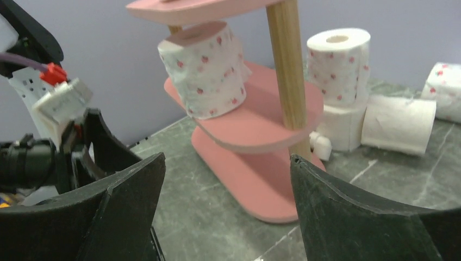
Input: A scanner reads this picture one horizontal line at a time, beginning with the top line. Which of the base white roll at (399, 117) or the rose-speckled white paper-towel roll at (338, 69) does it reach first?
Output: the rose-speckled white paper-towel roll
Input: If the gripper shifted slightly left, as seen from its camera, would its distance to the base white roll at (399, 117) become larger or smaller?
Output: larger
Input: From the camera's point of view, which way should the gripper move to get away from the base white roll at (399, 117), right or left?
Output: left
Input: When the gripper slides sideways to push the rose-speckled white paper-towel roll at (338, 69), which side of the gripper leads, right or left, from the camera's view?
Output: right
